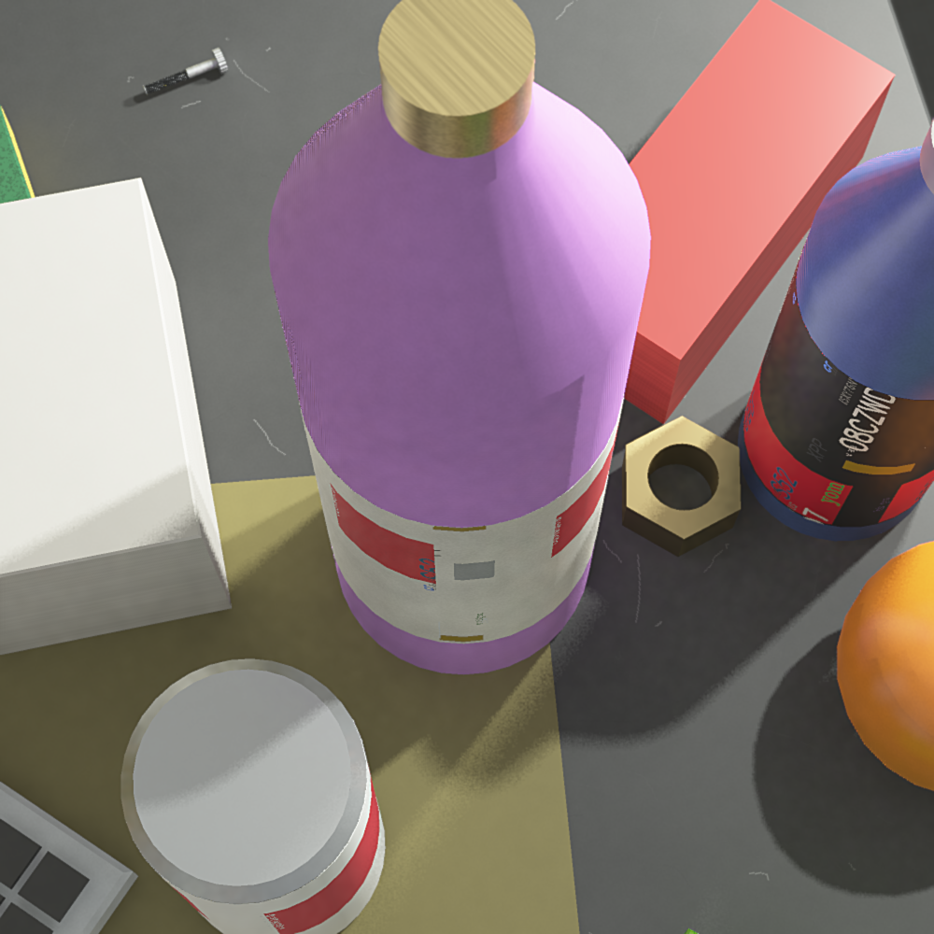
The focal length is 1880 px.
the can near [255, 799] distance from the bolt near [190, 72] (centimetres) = 32
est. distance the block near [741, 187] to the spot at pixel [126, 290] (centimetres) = 21
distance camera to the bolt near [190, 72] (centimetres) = 71
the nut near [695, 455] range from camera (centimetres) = 65
